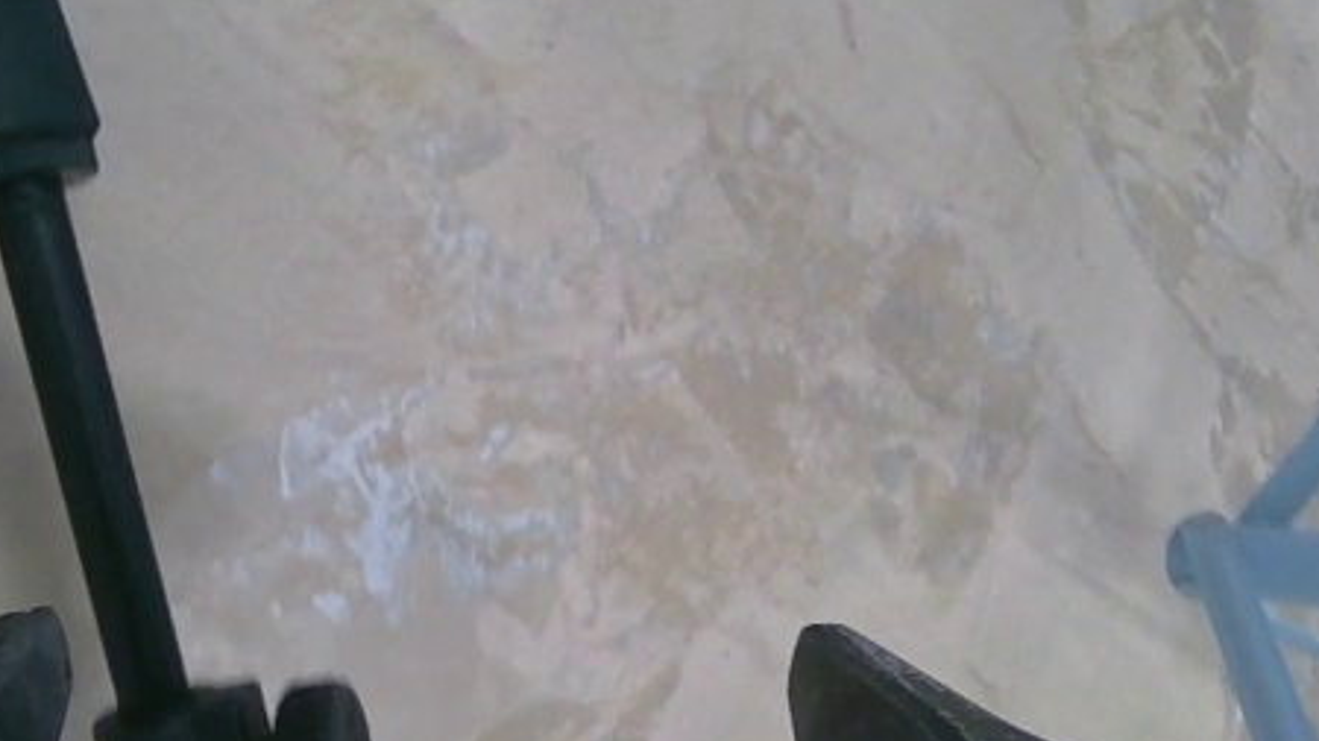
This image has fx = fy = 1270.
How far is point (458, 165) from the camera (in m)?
0.249
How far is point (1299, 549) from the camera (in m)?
0.300
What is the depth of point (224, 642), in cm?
22.8
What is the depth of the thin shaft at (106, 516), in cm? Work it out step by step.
Actual size ~ 7.3 cm
Edge pixels: (22, 182), (156, 711)
Size in pixels = sqrt((156 - 22)**2 + (711 - 182)**2) = 546 px
Distance = focal length * actual size / size in pixels = 1270 * 7.3 / 546 = 17.0 cm
